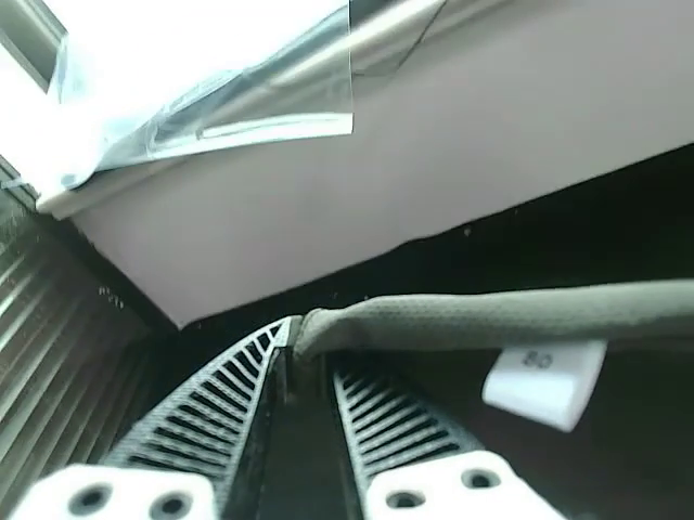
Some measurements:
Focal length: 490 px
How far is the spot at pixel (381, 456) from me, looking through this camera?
The scene depth at the spot at pixel (381, 456) is 84 millimeters.
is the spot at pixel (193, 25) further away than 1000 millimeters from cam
No
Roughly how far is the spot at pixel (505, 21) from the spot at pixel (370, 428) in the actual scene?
As the crow flies, the spot at pixel (505, 21) to the spot at pixel (370, 428) is 531 millimeters.
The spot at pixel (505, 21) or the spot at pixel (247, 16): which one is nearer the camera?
Between the spot at pixel (505, 21) and the spot at pixel (247, 16), the lens is nearest to the spot at pixel (505, 21).
